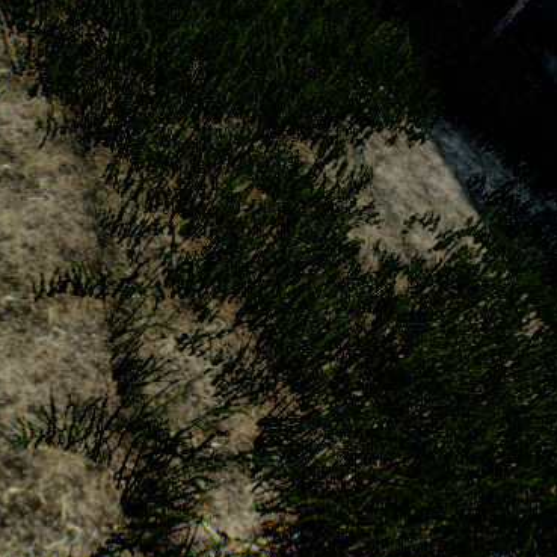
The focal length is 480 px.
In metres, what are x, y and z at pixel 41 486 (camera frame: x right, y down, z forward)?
(-1.09, 0.95, 2.40)

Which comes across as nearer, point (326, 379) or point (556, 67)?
point (326, 379)

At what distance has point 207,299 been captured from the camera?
3418 millimetres

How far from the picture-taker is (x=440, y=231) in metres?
5.53

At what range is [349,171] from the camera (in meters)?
5.30

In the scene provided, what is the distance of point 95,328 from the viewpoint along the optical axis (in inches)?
115

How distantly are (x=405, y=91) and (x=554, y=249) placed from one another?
3.03 meters

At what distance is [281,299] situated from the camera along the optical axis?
3.52 m

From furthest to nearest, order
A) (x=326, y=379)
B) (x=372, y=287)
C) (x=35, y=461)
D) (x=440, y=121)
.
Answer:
(x=440, y=121) > (x=372, y=287) > (x=326, y=379) > (x=35, y=461)

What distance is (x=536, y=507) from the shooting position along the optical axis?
3502 mm

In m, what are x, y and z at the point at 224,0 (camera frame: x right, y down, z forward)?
(-0.65, -3.41, 5.66)

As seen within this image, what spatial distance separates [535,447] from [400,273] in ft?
5.95

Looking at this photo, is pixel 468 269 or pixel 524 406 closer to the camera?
pixel 524 406

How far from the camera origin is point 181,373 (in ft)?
9.95

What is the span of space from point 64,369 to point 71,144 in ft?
5.78

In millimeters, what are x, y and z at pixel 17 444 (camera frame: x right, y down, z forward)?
(-1228, 774, 2437)

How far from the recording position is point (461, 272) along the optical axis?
4.69 m

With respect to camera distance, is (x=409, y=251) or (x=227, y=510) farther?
(x=409, y=251)

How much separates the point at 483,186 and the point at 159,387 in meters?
5.82

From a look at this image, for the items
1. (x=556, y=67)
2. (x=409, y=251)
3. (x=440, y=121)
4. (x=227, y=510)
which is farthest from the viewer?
(x=556, y=67)

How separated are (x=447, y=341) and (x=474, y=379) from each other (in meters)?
0.45

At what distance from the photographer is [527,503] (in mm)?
3518

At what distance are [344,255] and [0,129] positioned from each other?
2.80 metres
